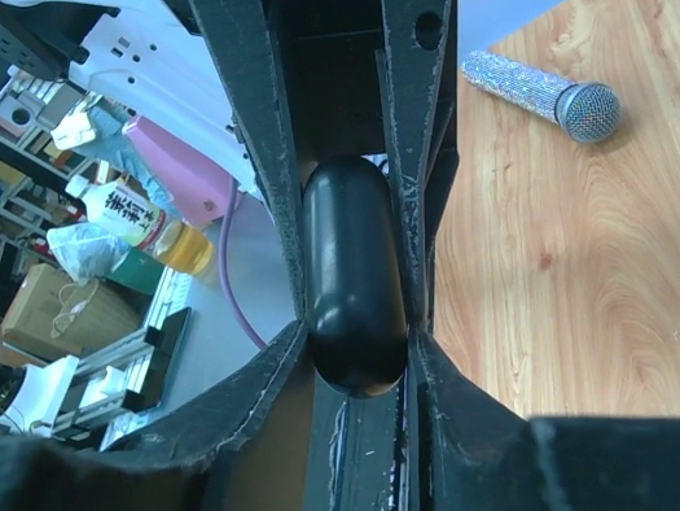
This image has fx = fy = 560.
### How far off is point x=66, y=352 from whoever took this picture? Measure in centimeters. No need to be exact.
Roughly 352 centimeters.

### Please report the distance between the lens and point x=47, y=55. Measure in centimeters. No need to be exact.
Its depth is about 44 centimeters.

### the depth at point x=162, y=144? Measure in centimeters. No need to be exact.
Its depth is about 85 centimeters.

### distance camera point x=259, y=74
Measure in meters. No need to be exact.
Depth: 0.15 meters.

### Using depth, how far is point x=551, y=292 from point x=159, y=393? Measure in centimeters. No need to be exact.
I'd say 61 centimeters.

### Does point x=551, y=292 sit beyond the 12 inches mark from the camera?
Yes.

